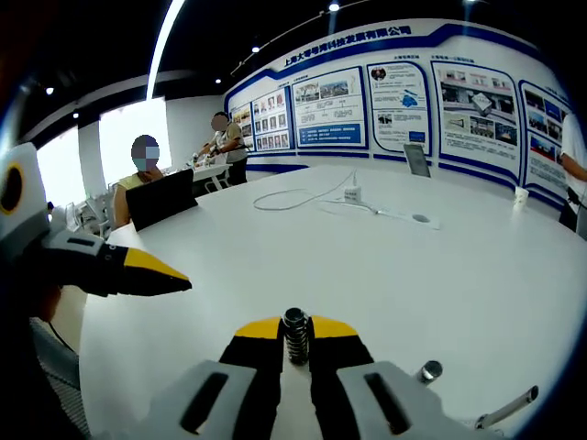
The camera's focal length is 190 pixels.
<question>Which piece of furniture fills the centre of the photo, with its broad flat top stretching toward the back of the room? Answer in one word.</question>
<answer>Table</answer>
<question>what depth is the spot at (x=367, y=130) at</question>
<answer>194.7 cm</answer>
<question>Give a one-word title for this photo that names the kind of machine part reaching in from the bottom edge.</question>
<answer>Gripper</answer>
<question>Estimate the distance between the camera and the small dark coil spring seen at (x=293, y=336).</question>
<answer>10.3 cm</answer>
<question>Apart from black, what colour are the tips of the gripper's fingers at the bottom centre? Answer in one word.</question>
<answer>Yellow</answer>
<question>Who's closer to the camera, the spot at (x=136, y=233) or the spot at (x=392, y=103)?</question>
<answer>the spot at (x=136, y=233)</answer>
